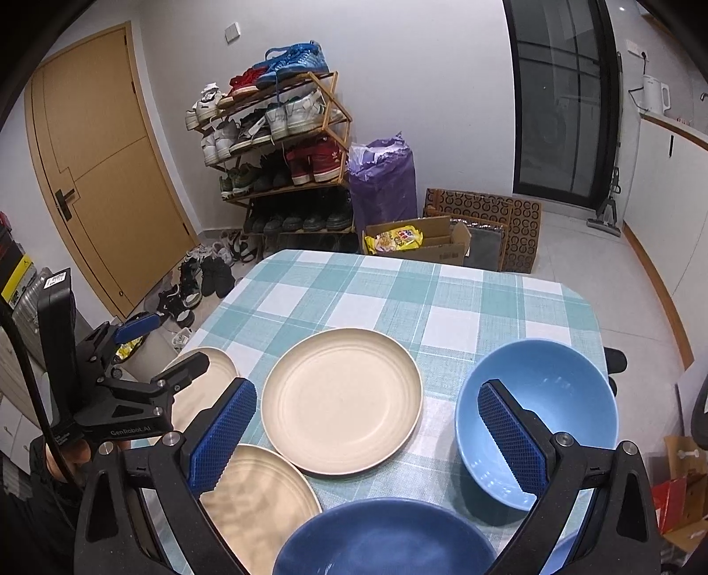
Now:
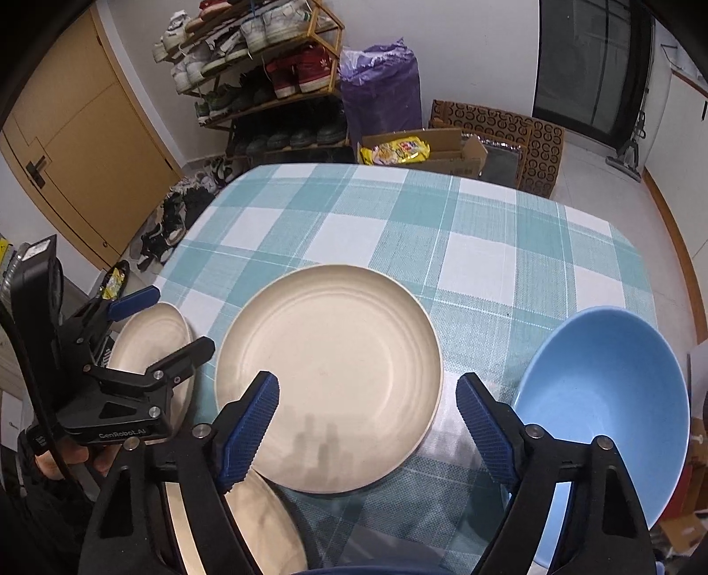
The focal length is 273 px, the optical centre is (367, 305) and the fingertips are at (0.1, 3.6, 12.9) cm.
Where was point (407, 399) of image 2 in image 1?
[399, 415]
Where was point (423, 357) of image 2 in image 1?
[411, 388]
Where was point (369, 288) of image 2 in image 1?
[373, 344]
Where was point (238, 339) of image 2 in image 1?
[277, 380]
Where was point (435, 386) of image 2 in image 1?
[417, 406]
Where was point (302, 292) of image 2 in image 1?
[324, 347]
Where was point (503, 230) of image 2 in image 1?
[470, 301]
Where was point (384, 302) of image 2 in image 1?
[383, 353]
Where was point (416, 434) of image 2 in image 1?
[403, 433]
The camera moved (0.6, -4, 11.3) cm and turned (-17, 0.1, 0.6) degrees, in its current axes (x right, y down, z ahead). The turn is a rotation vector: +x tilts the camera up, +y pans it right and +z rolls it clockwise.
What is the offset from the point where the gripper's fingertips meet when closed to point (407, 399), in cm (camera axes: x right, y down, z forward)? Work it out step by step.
In image 1: (399, 415)
Lens distortion: too large to triangulate
Depth ≈ 20.9 cm
Right of the camera ≈ 3.2 cm
Down from the camera ≈ 7.6 cm
From the fingertips = (right, down, depth) − fingertips = (3.2, 7.6, 20.9) − (0.1, 3.6, 12.9) = (3.1, 4.0, 8.0) cm
Would closing now pinch that exact spot? no
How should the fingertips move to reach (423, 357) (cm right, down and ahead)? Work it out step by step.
In image 1: (411, 388)
Lens distortion: small
With the camera's turn undone = (411, 388) rotated by (17, -0.1, -0.6) degrees = (409, 304)
Disparity in y = 304 − 357 = -53 px
Pixels from centre = 304 − 305 = -1 px
Depth = (focal length × move down − pixels from centre × move ahead) / disparity = (273 × (-4) − (-1) × 11.3) / (-53) = (-1092 − (-11.3)) / (-53) = -1080.7 / (-53) = 20.4 cm
Right of the camera ≈ 4.4 cm
Down from the camera ≈ 3.9 cm
From the fingertips = (right, down, depth) − fingertips = (4.4, 3.9, 20.4) − (0.1, 3.6, 12.9) = (4.3, 0.3, 7.5) cm
Would closing now pinch that exact spot? no
